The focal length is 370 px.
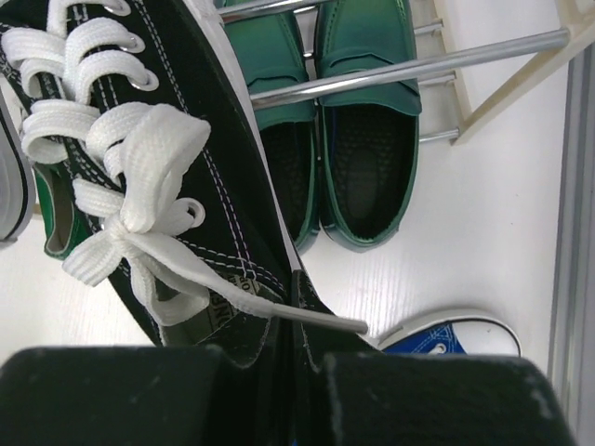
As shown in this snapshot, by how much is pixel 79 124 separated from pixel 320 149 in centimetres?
20.8

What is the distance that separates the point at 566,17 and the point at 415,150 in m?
0.12

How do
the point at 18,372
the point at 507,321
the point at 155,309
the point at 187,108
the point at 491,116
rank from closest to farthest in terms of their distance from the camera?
the point at 18,372 < the point at 155,309 < the point at 187,108 < the point at 491,116 < the point at 507,321

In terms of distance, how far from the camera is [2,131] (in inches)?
7.92

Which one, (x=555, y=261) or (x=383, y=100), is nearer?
(x=383, y=100)

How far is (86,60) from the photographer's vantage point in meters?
0.12

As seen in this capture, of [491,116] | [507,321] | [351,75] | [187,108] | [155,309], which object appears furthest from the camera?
[507,321]

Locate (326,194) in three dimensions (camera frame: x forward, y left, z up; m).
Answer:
(0.297, -0.024, 0.026)

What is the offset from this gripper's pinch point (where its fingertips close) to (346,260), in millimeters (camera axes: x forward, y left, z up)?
(240, -56, -17)

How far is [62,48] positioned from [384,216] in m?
0.26

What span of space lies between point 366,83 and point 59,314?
401mm

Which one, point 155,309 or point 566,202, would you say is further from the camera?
point 566,202

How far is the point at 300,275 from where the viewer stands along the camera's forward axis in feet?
0.43

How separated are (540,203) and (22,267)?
1.882ft

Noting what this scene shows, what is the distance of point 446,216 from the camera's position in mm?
387

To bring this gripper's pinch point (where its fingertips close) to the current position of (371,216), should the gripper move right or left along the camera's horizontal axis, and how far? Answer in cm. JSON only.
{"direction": "right", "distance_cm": 7.3}

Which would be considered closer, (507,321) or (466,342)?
(466,342)

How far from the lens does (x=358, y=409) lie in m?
0.03

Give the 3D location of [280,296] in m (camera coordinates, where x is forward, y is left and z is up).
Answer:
(0.112, 0.005, -0.022)

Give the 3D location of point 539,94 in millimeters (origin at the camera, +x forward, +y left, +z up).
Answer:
(394, -265, 144)

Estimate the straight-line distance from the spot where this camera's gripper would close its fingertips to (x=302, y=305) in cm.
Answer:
4.8

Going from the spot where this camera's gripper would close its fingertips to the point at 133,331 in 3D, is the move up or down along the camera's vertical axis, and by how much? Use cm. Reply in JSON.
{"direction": "down", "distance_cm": 9.4}

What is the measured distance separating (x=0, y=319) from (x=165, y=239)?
0.43 meters

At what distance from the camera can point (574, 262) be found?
0.37 meters

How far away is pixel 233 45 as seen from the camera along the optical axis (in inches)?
12.70

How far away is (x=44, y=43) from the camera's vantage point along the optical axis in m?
0.13

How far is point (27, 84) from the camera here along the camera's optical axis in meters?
0.13
